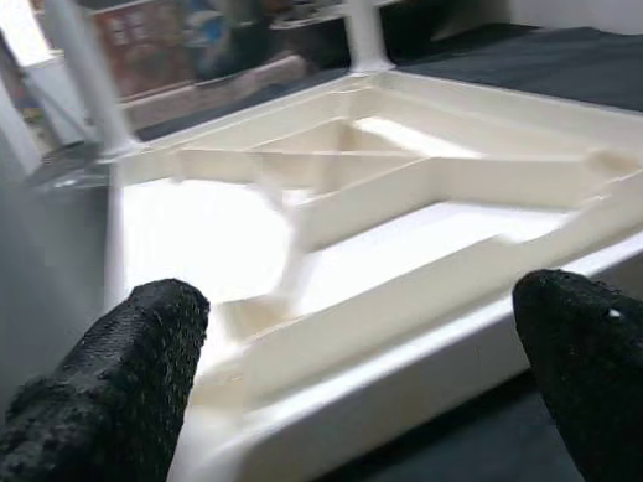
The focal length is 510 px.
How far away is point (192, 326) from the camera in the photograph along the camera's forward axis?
9.3 centimetres

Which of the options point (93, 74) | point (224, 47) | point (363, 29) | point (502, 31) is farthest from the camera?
point (224, 47)

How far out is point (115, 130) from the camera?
55.7cm

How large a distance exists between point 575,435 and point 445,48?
88.8 cm

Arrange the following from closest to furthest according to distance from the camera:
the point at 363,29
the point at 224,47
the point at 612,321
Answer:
the point at 612,321, the point at 363,29, the point at 224,47

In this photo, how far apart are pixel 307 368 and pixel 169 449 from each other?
0.107 m

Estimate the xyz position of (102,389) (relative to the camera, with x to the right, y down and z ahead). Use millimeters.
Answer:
(-27, 18, 62)

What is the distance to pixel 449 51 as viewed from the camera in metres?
0.854

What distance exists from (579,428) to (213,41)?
1.146 m

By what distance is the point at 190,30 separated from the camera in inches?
42.46

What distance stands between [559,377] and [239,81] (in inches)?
44.72

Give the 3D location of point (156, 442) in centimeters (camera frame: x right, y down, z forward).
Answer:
(-2.5, 3.0, 7.5)

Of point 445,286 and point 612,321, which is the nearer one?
point 612,321

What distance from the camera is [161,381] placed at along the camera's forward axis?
77mm

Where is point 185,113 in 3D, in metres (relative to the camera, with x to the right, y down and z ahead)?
(-0.304, -0.282, 1.132)

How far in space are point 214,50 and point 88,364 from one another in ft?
3.733

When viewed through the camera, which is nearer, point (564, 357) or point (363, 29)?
point (564, 357)

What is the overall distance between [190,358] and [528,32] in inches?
36.49

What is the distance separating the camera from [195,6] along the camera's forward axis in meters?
1.065

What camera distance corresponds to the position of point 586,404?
77mm

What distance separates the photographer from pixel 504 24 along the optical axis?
0.928 meters

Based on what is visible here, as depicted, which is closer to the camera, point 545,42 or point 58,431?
point 58,431

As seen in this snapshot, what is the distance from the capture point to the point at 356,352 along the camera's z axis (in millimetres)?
186
